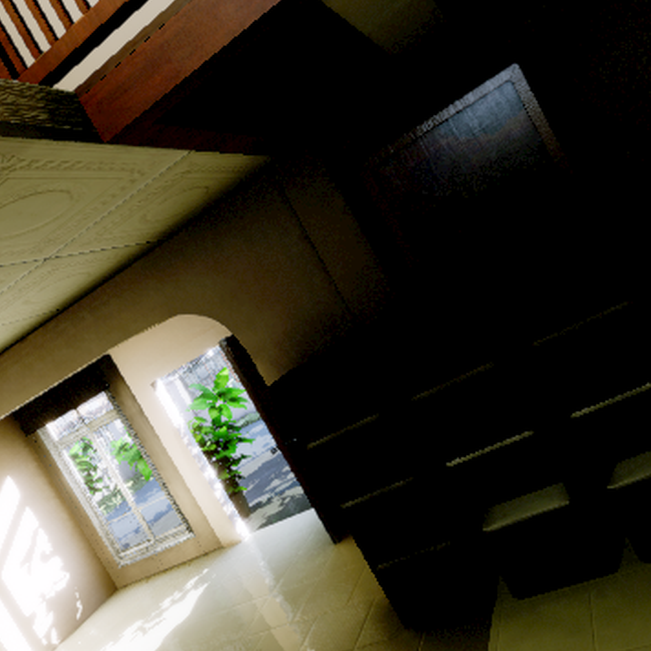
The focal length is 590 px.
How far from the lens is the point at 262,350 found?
3.80 metres

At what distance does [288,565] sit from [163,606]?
1731mm

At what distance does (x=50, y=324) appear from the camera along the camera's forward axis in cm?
437

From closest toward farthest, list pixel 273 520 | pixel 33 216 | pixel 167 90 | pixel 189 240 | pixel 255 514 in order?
pixel 167 90 < pixel 33 216 < pixel 189 240 < pixel 273 520 < pixel 255 514

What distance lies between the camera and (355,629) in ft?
12.5

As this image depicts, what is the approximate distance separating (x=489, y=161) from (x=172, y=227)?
1933 millimetres

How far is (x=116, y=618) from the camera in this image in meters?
6.75

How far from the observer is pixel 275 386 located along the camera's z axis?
133 inches

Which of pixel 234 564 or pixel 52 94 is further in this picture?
pixel 234 564

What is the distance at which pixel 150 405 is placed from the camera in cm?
690

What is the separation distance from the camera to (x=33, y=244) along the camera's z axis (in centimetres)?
271

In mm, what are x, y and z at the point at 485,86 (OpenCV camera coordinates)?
(814, -1205, 2884)

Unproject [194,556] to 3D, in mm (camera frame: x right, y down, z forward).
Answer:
(-1556, 2802, 7274)

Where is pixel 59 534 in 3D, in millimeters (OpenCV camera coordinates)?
(-3265, 2592, 7567)

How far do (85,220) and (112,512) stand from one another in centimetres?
1630

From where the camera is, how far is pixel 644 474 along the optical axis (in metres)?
2.76

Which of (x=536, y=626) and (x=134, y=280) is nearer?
(x=536, y=626)

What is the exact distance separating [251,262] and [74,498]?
5.55m

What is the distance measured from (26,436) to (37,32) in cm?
531

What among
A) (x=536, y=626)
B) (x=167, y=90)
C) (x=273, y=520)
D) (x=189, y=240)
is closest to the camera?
(x=167, y=90)

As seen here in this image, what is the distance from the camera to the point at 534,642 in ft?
9.21

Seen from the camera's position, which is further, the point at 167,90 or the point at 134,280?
the point at 134,280

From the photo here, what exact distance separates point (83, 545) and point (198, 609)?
111 inches
